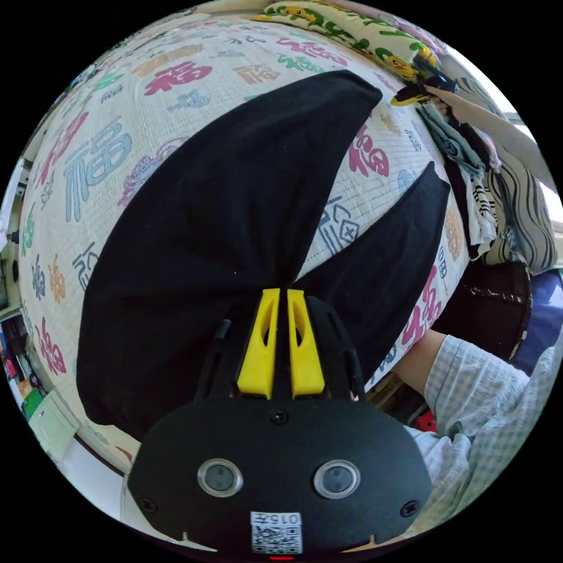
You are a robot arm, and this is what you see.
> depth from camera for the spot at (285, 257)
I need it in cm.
14.0 centimeters
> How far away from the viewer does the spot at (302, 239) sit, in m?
0.142 meters
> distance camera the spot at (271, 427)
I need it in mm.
42 millimeters
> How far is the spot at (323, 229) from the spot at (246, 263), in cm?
7.9 centimeters
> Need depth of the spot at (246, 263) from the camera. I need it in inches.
5.1 inches
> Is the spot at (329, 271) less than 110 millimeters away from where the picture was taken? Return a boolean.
False
